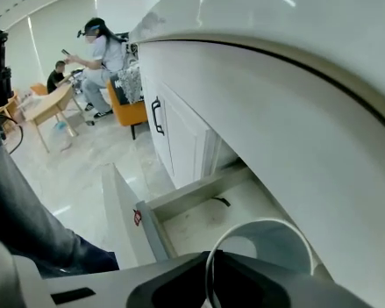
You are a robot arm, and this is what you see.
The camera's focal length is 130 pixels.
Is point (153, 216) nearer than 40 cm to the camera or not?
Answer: Yes
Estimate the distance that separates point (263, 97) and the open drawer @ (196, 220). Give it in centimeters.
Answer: 20.4
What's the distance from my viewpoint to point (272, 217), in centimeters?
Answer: 20.1
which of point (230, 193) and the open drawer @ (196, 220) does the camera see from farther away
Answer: point (230, 193)
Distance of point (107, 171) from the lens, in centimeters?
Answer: 13.1
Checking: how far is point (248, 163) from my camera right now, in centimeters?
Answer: 12.0
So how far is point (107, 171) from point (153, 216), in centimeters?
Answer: 7.7
